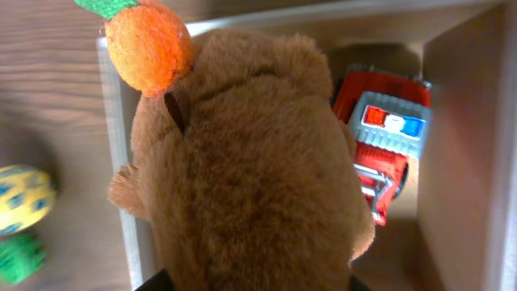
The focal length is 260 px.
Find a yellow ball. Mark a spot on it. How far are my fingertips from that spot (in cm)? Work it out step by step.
Where the fingertips would meet: at (255, 240), depth ≈ 9.5 cm
Yellow ball: at (27, 189), depth ≈ 25.7 cm
Ahead = object depth - fingertip depth = 25.7 - 9.5 = 16.2 cm
Right of the fingertips ≈ -22.6 cm
Down from the fingertips ≈ 1.0 cm
Straight-line distance = sqrt(ahead^2 + right^2 + down^2) = sqrt(16.2^2 + (-22.6)^2 + 1.0^2) = 27.8 cm
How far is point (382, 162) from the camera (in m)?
0.143
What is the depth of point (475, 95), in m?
0.123
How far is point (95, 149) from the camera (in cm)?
27.1
